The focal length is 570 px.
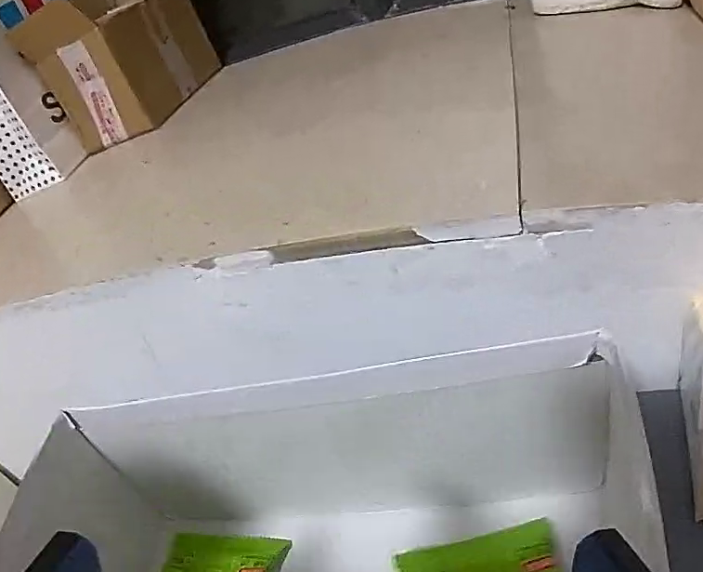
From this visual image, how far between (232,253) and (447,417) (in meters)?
0.164

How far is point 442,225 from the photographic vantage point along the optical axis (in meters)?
0.287

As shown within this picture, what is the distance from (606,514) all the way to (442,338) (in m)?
0.138

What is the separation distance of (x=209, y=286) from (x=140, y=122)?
15.91 inches

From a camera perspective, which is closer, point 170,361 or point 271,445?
point 271,445

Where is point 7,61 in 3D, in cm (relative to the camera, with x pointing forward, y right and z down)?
(58.8, -42.2, -29.9)

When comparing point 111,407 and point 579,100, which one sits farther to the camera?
point 579,100

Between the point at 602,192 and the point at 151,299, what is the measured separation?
285mm

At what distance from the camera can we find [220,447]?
0.281 metres

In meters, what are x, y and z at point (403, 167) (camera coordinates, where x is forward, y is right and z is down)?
(0.347, 0.032, -0.073)

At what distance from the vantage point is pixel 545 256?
277mm

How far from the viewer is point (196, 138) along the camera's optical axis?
1.826ft

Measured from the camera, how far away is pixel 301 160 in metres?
0.409

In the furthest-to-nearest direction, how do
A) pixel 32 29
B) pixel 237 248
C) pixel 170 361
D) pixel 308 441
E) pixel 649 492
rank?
1. pixel 32 29
2. pixel 170 361
3. pixel 237 248
4. pixel 308 441
5. pixel 649 492

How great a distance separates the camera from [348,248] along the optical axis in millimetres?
309

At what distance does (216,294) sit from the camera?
350 millimetres

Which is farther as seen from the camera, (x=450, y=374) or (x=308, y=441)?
(x=308, y=441)

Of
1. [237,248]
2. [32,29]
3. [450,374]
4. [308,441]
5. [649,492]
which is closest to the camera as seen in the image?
[649,492]

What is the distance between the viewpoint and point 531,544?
0.250 meters

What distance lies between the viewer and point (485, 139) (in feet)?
1.134

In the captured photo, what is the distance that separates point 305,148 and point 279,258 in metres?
0.134

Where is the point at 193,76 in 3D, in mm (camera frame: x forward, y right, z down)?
(738, -213, -296)

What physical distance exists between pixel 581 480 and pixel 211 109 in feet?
1.818
